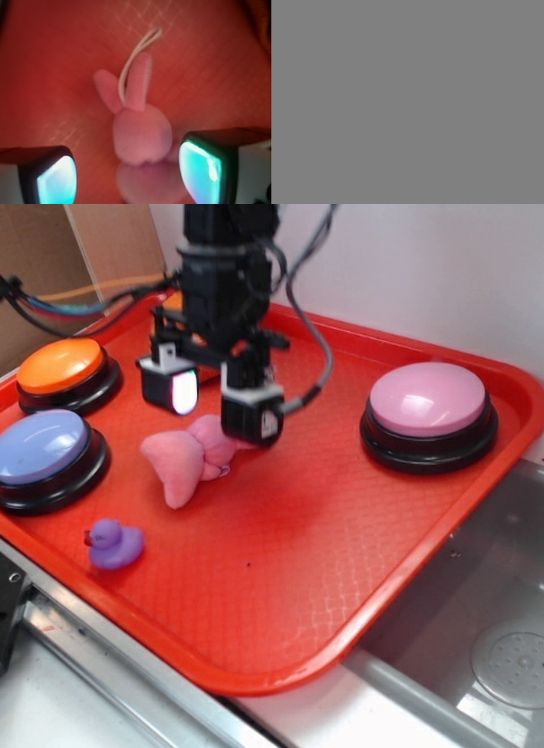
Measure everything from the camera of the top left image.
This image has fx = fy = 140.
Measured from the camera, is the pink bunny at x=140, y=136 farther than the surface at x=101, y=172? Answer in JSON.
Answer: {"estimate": false}
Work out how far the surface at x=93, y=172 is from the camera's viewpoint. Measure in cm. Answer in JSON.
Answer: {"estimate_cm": 10.5}
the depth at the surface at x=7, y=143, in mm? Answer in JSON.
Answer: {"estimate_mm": 93}
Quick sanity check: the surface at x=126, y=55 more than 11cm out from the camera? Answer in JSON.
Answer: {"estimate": false}
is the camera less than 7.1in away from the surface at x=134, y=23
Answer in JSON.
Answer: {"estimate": true}
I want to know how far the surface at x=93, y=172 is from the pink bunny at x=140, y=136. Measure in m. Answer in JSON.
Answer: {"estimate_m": 0.051}
